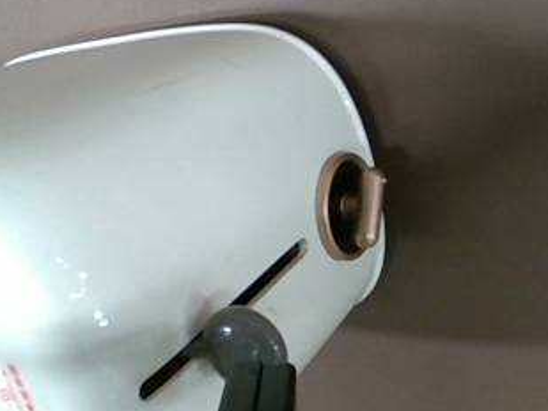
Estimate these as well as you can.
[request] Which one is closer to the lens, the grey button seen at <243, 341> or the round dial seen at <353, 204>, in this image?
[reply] The grey button
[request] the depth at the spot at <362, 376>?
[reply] Approximately 344 millimetres
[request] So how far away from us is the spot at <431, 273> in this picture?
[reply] Approximately 293 millimetres
